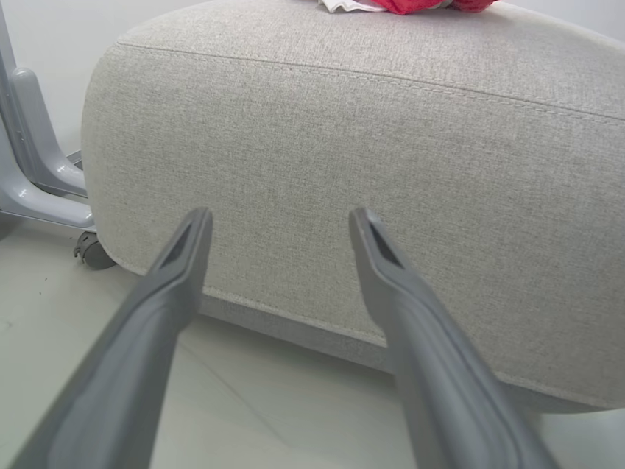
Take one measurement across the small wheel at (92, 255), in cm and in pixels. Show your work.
True size ≈ 5.6 cm
Opposite edges: (79, 237), (102, 269)
Size in the image = √((102 − 79)² + (269 − 237)²) = 39 px
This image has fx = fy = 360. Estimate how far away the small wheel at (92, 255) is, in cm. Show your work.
Distance from the camera = focal length × true size / size in the image = 360 × 5.6 / 39 = 51.7 cm
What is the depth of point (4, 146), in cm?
49.6
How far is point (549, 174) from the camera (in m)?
0.214
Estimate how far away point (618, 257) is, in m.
0.215
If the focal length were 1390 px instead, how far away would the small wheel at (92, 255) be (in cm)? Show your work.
Distance from the camera = focal length × true size / size in the image = 1390 × 5.6 / 39 = 199.6 cm
